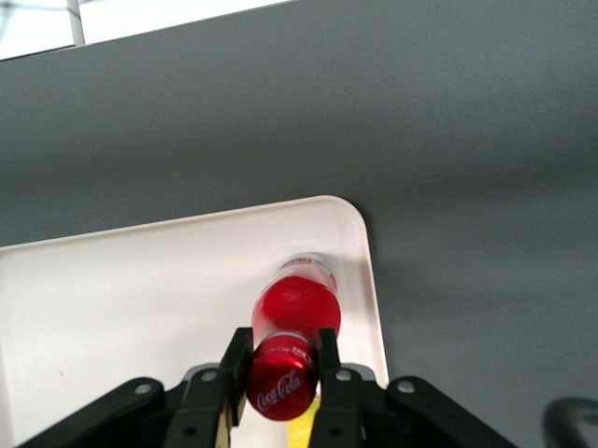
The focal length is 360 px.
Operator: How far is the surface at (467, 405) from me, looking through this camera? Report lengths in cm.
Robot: 30.6 centimeters.
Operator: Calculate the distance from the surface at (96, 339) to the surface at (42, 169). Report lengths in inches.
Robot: 6.6 inches.
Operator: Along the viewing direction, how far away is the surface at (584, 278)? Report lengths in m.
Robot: 0.298 meters.
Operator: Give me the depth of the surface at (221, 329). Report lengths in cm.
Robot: 32.2 centimeters.
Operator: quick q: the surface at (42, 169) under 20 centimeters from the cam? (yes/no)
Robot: No.
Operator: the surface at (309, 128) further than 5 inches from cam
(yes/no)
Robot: Yes.
